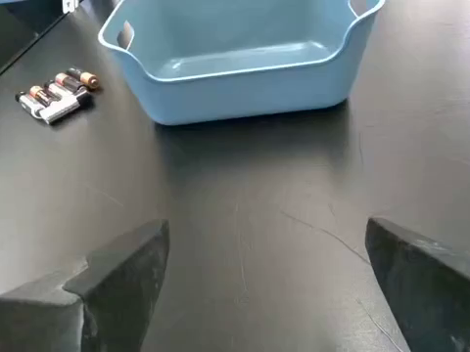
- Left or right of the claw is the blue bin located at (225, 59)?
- left
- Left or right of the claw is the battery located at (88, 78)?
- left
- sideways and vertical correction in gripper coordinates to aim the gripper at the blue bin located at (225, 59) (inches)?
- Move the gripper 0.9 inches left and 2.2 inches up.
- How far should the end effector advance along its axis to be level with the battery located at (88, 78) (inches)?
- The battery located at (88, 78) is 10.1 inches ahead.
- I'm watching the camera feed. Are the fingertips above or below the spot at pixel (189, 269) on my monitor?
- The fingertips appear above the spot at pixel (189, 269) in the picture.
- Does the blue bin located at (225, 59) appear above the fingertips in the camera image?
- Yes.
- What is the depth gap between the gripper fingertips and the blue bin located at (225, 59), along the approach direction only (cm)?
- 28.0 centimeters or so.
